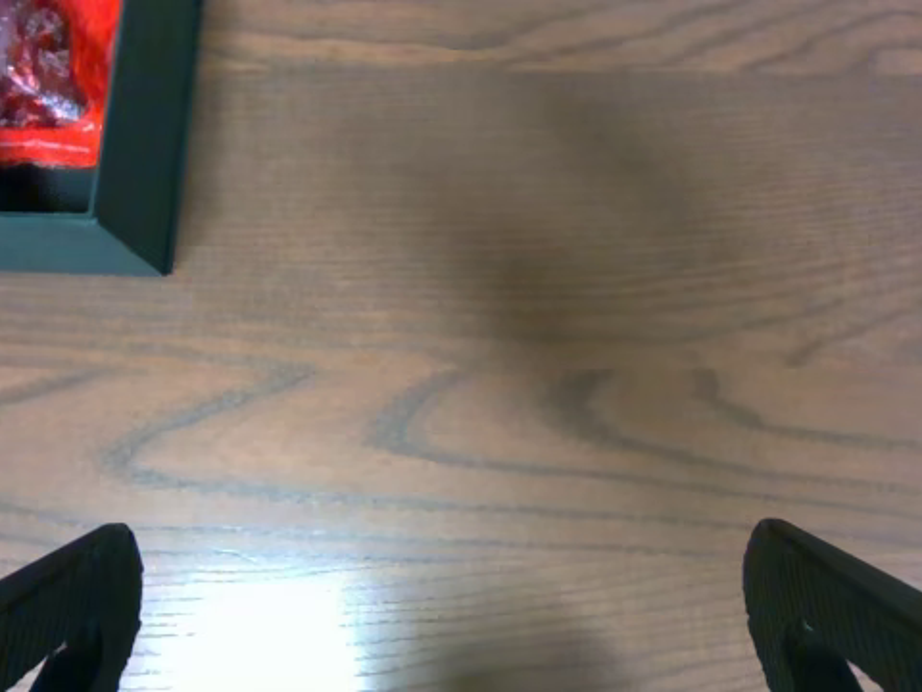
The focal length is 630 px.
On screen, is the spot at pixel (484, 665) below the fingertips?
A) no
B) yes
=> B)
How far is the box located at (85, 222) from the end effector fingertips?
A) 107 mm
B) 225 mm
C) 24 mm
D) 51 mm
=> B)
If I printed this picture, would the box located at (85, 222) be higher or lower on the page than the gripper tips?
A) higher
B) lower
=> A)
